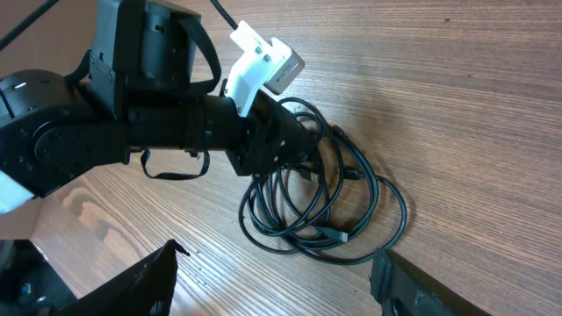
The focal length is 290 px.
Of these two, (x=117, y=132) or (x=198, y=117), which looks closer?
(x=117, y=132)

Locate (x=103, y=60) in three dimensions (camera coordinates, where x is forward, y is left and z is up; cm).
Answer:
(20.3, 12.6, 7.0)

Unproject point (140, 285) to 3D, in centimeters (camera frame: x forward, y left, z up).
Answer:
(7.1, 3.4, -3.2)

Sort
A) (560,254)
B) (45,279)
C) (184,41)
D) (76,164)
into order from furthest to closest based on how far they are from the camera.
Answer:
1. (45,279)
2. (560,254)
3. (184,41)
4. (76,164)

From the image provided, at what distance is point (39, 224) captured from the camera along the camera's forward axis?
754mm

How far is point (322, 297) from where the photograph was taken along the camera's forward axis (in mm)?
342

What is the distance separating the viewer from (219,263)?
429mm

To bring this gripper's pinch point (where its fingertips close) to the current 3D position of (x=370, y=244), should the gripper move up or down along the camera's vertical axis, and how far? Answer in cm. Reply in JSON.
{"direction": "down", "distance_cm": 6.5}

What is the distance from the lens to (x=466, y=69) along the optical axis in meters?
0.303

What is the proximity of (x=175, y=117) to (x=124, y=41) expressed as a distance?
6.8 centimetres

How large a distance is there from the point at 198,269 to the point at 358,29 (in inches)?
16.67

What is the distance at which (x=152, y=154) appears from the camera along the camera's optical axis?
0.553m

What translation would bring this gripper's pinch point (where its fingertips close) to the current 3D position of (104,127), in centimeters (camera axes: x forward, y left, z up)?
(10.4, 12.1, 5.6)

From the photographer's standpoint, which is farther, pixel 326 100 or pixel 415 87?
pixel 326 100

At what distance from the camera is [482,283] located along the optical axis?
0.267 m

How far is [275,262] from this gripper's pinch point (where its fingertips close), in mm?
305

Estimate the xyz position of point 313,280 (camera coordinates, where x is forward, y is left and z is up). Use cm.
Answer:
(35.0, -4.4, -15.2)

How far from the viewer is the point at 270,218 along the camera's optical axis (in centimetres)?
38.0

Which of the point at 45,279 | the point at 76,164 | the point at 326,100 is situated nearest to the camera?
the point at 76,164

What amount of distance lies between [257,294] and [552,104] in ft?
1.277

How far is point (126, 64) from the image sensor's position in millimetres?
201

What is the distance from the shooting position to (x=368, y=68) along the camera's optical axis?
360 millimetres

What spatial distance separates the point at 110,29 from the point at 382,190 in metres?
0.298

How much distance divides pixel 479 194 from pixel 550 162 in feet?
0.205

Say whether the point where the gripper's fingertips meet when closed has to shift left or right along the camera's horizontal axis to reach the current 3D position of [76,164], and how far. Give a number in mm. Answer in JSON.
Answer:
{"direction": "left", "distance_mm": 141}

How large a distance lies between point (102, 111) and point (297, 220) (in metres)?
0.237

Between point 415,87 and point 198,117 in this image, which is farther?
point 415,87
